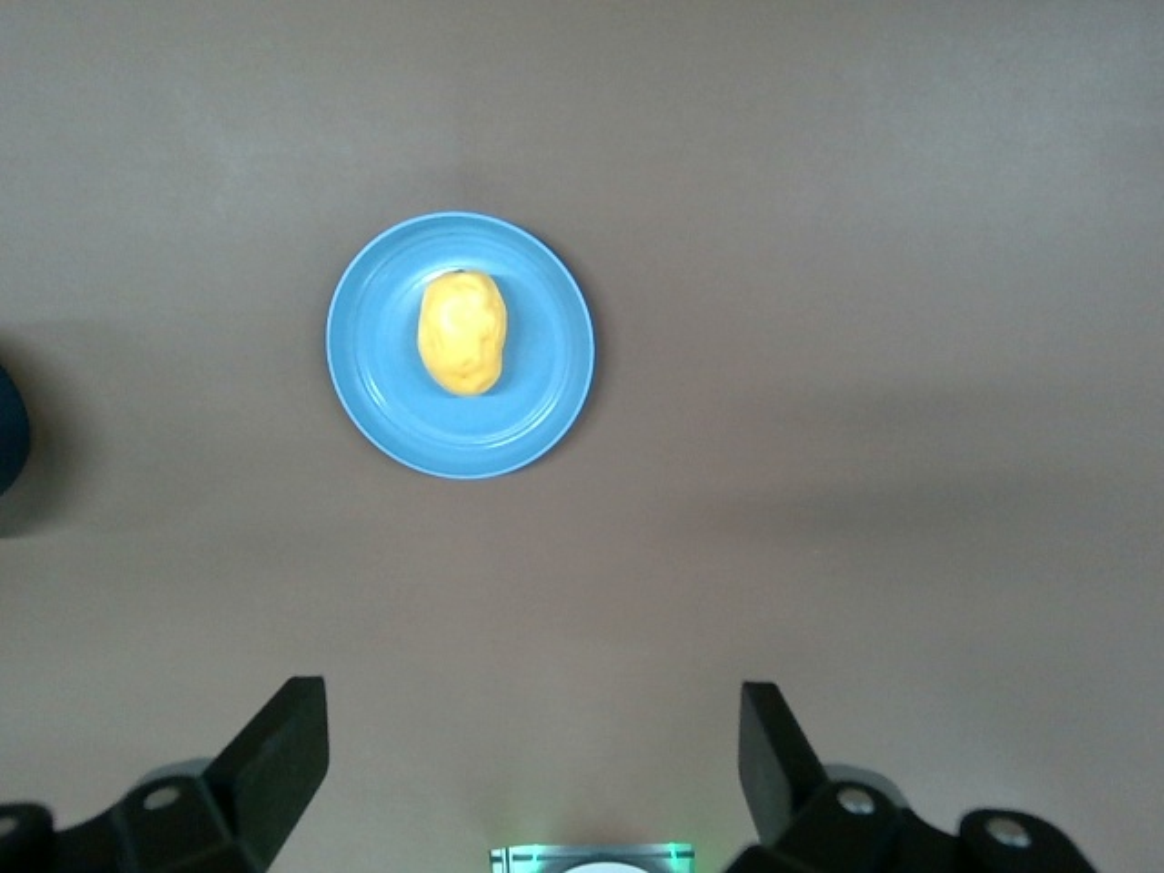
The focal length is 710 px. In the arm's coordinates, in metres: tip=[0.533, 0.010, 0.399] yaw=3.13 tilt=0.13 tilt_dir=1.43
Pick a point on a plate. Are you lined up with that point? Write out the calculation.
Plate: pixel (446, 435)
Where the gripper would land: (575, 397)
Offset right in the picture ~ -0.102 m
Offset up in the picture ~ -0.032 m
Picture right, in the arm's axes = (cos(yaw), sin(yaw)) = (cos(3.13), sin(3.13)) = (-1.000, 0.012)
Picture up, in the arm's axes = (-sin(yaw), cos(yaw)) = (-0.012, -1.000)
Move = offset right * picture right + offset up * picture up = -0.102 * (-1.000, 0.012) + (-0.032) * (-0.012, -1.000) = (0.102, 0.031) m
Goal = tip + move = (0.533, 0.010) + (0.102, 0.031) = (0.635, 0.041) m
Distance to move = sqrt(0.102**2 + 0.031**2) = 0.107 m
Lined up (within 0.02 m)? 0.107 >= 0.02, so no
